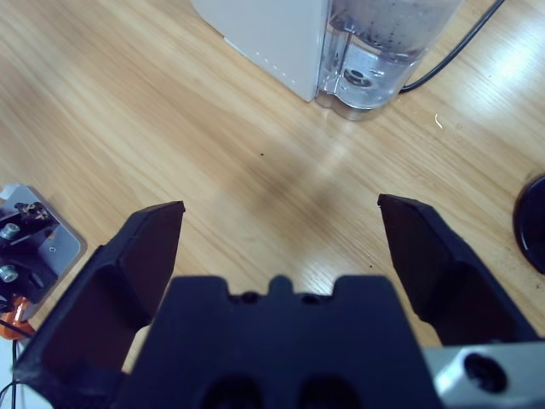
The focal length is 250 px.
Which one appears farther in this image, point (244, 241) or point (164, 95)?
point (164, 95)

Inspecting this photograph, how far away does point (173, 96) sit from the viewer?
11.16 inches

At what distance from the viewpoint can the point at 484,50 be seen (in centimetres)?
26.8

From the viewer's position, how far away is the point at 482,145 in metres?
0.259

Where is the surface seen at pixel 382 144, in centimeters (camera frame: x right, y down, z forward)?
(10.8, -7.6, 26.5)

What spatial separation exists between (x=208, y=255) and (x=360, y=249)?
156mm

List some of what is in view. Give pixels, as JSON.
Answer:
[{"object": "clear water tank", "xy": [383, 43]}]

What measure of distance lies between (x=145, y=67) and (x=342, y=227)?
0.287 metres

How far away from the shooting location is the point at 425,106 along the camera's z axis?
266 millimetres

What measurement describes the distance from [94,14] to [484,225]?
0.508 meters

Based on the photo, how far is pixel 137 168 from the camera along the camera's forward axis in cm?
27.7

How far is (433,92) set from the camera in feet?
0.878

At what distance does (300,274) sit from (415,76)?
0.244 metres

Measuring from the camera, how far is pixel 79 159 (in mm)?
282

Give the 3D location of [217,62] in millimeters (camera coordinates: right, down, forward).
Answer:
(-70, -174, 285)

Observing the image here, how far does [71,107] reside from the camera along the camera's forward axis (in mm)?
289

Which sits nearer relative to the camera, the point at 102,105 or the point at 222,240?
the point at 222,240

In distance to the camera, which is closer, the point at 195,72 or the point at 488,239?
the point at 488,239
